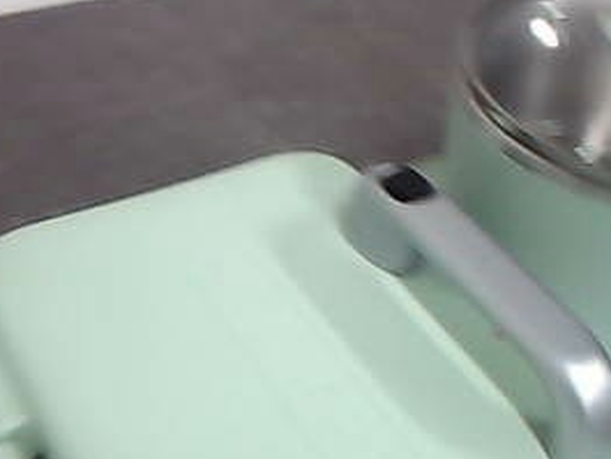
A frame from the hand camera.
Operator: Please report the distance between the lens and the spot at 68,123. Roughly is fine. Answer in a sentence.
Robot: Looking through the camera, the spot at 68,123 is about 62 cm away.
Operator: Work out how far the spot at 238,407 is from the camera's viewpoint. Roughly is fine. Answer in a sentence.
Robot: Judging by eye, the spot at 238,407 is 34 cm from the camera.
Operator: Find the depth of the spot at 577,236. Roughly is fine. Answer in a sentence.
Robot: The distance between the lens and the spot at 577,236 is 37 cm.
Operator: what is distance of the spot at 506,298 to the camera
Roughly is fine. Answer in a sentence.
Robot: The distance between the camera and the spot at 506,298 comes out to 34 cm.
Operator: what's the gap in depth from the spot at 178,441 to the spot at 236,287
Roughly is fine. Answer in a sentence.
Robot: Compared with the spot at 178,441, the spot at 236,287 is farther from the lens by 6 cm.
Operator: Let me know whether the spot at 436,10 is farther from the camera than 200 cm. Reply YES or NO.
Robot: NO
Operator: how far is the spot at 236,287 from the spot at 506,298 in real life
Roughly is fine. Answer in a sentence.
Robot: The distance from the spot at 506,298 to the spot at 236,287 is 10 cm.
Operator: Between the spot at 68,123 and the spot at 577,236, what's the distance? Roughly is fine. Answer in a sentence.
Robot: Measured point to point, the spot at 68,123 and the spot at 577,236 are 34 cm apart.
